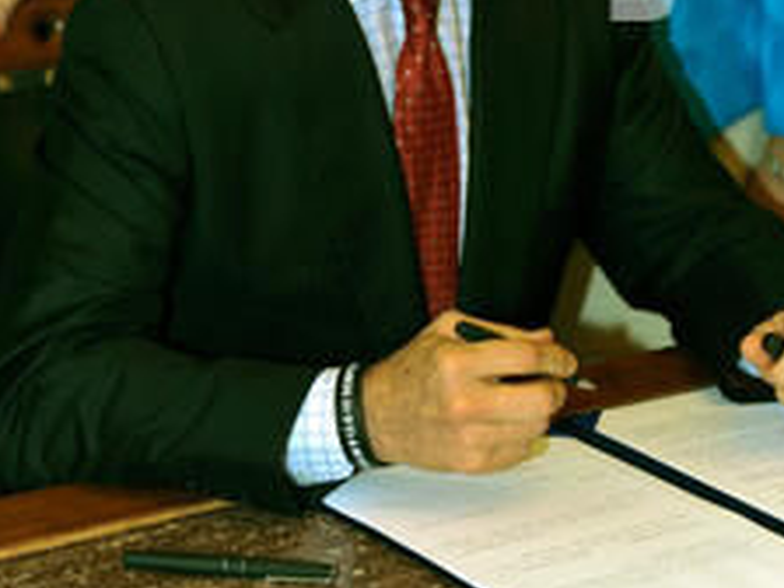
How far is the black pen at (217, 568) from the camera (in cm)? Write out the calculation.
Edge pixels: (123, 560), (337, 572)
Actual size parallel to the image plane ≈ 14.4 cm
Size in pixels = sqrt((337 - 123)^2 + (572 - 560)^2) = 214 px
Focal length ≈ 2540 px
Depth = focal length * actual size / size in pixels = 2540 * 14.4 / 214 = 170.9 cm
